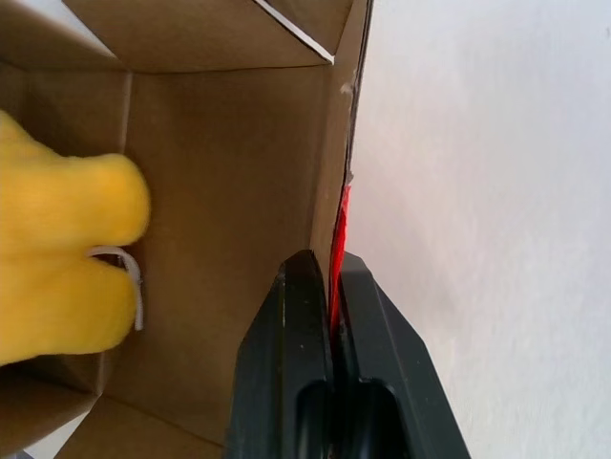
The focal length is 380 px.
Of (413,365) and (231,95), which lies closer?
(413,365)

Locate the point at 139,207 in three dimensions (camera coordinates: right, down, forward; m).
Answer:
(-0.059, -0.008, 0.138)

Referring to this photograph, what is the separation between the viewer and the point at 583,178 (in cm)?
12.5

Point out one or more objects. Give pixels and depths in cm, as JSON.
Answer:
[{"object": "red tape", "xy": [336, 259], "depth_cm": 7.2}]

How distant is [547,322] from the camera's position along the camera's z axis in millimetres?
122

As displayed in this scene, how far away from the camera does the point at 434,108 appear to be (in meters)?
0.14

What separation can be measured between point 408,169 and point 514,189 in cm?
3.7

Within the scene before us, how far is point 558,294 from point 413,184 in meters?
0.06

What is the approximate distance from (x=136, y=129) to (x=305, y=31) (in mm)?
85

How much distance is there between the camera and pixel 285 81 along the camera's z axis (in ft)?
0.44

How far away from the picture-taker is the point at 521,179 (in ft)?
0.43

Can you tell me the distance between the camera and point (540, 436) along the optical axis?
0.12 m

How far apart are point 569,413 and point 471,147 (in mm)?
92

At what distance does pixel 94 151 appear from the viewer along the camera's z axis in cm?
16.0

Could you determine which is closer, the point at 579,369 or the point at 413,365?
the point at 413,365

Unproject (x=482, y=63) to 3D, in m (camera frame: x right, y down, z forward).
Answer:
(0.067, -0.061, 0.139)

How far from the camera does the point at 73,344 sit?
129 millimetres
